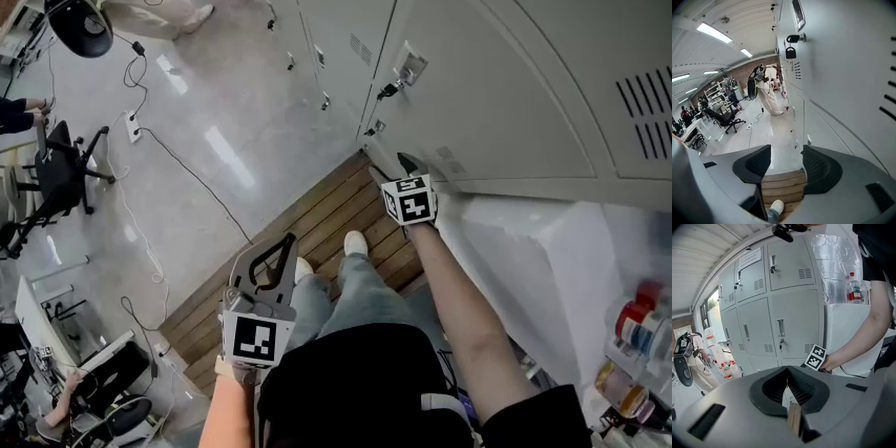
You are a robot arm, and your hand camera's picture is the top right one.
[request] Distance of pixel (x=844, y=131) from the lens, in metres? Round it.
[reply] 0.07 m
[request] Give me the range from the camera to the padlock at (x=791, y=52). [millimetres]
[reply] 118 mm
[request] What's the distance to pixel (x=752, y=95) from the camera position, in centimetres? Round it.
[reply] 136 cm
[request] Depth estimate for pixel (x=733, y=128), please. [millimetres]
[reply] 1771 mm
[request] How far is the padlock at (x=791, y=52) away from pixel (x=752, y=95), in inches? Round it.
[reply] 57 in
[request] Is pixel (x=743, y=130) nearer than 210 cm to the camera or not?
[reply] yes
